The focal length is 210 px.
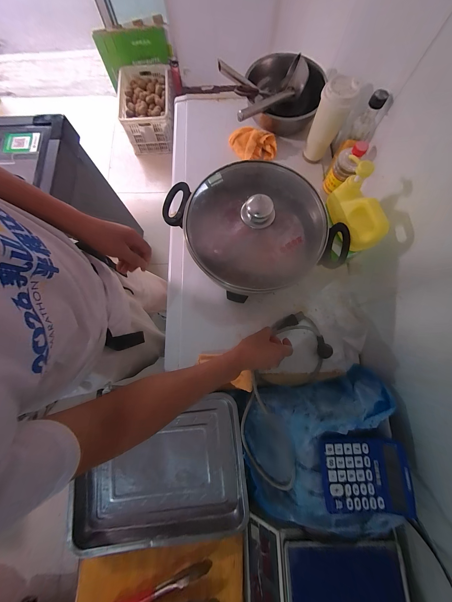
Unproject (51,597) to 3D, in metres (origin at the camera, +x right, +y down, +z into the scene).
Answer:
(-1.000, 1.700, 1.207)

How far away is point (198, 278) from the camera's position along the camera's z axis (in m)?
0.631

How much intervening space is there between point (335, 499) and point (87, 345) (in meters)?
0.515

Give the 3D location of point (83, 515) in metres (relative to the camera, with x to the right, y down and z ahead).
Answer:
(-0.329, 0.495, 0.485)

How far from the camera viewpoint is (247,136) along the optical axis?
2.209 ft

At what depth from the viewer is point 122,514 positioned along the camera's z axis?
49.9cm

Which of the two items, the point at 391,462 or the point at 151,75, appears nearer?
the point at 391,462

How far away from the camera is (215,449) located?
1.702 ft

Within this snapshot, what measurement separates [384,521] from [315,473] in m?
0.133

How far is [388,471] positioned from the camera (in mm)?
380

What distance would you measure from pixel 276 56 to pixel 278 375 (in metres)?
1.019

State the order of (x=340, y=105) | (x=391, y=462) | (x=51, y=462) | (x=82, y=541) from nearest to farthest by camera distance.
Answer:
(x=51, y=462)
(x=391, y=462)
(x=82, y=541)
(x=340, y=105)

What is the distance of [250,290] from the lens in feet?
1.310

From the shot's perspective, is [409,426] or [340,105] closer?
[409,426]

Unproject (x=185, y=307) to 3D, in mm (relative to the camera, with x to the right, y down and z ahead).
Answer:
(-117, 19, 611)

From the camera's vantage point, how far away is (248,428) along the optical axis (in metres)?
0.491

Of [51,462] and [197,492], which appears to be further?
[197,492]

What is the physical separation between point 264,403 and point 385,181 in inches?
25.33

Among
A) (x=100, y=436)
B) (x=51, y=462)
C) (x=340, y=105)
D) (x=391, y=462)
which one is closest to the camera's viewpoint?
(x=51, y=462)

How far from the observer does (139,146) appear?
5.754 ft

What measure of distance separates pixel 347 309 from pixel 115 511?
0.761 m

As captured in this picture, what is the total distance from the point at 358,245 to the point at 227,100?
2.482 ft

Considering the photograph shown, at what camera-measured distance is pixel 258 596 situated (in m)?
0.446
